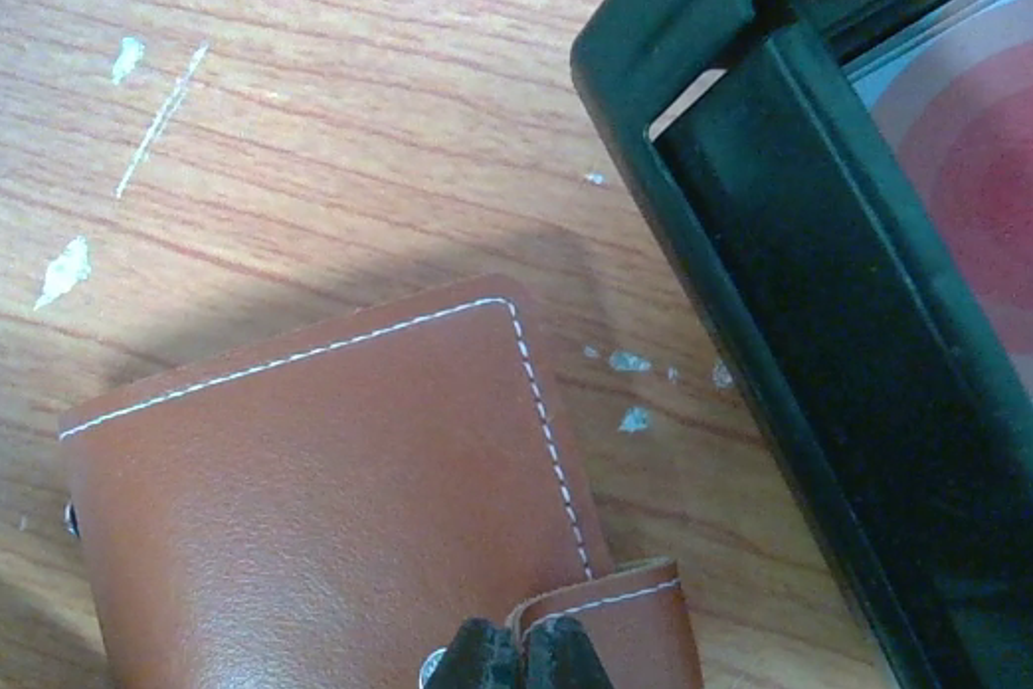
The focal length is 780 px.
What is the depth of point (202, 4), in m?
0.132
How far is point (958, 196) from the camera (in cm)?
10.5
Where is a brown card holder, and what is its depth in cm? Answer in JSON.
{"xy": [301, 501], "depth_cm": 12.1}
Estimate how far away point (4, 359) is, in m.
0.134
